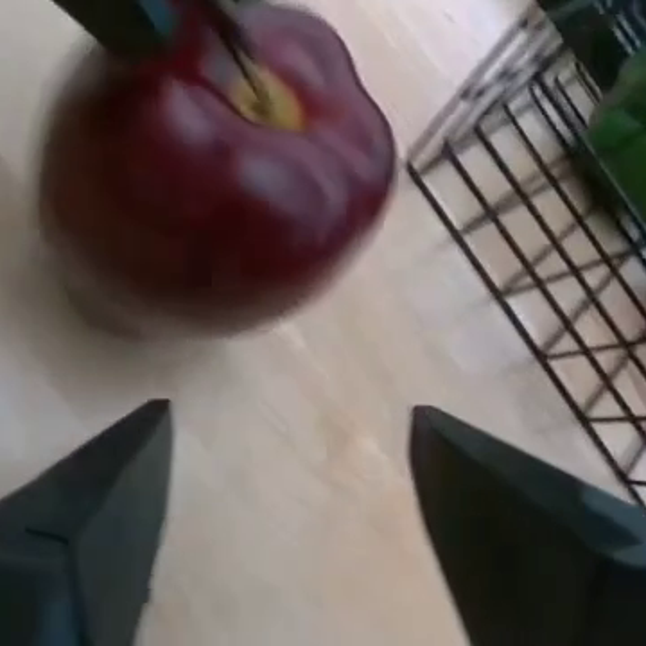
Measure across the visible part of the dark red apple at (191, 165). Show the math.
Actual size ≈ 6.5 cm
Opposite edges: (44, 159), (392, 174)
Size in the image = sqrt((392 - 44)^2 + (174 - 159)^2) = 348 px
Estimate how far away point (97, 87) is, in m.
0.095
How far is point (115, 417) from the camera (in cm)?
15.1
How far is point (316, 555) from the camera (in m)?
0.162
